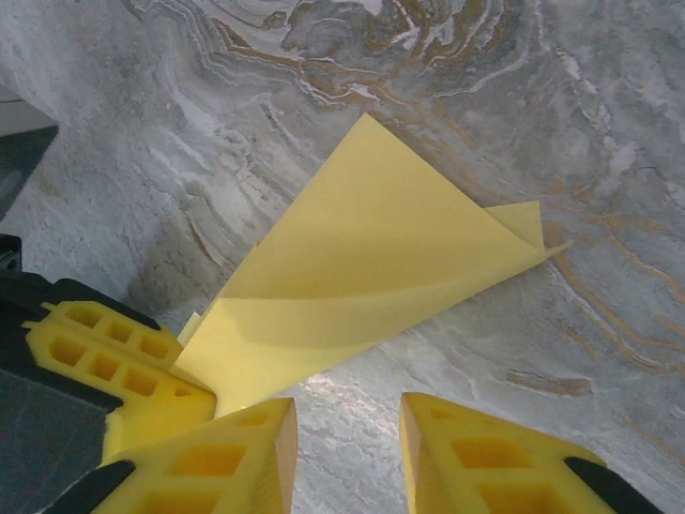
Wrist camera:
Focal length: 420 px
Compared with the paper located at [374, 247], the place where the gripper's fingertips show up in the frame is lower.
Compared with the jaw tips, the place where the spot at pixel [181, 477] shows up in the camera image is lower.
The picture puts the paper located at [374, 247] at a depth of 15 centimeters.
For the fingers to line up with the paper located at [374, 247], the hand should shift 1 centimeter right.
